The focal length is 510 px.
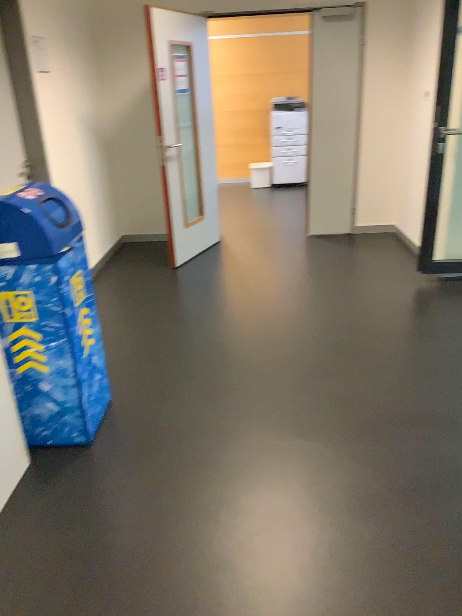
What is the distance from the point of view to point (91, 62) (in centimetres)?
458

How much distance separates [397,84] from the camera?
4227mm

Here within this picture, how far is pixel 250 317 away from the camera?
343 cm

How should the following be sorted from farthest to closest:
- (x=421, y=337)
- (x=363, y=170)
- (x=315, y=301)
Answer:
(x=363, y=170)
(x=315, y=301)
(x=421, y=337)

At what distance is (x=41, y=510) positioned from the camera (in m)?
1.92

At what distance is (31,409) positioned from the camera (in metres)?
2.16

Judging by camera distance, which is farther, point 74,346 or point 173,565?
point 74,346

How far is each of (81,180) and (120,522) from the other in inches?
127

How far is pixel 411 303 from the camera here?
3443 millimetres

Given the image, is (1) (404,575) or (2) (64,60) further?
(2) (64,60)

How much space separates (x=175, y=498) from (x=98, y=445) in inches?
20.2

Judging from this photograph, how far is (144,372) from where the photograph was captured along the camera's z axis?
284 centimetres

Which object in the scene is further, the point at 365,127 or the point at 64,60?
the point at 365,127

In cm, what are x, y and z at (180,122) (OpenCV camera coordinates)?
(-43, -156, 447)

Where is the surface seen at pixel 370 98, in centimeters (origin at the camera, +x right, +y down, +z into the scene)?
(127, -183, 462)

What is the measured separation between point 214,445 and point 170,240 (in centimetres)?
245

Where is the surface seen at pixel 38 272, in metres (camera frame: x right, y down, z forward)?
(-0.72, -0.11, 1.93)

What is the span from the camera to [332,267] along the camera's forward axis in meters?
4.27

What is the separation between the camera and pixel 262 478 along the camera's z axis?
2014 millimetres

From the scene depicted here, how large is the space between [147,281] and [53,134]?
1.30 meters

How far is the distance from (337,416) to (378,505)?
56cm

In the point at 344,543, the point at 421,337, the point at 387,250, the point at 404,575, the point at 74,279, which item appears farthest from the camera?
the point at 387,250

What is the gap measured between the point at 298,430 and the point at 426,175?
1984 mm
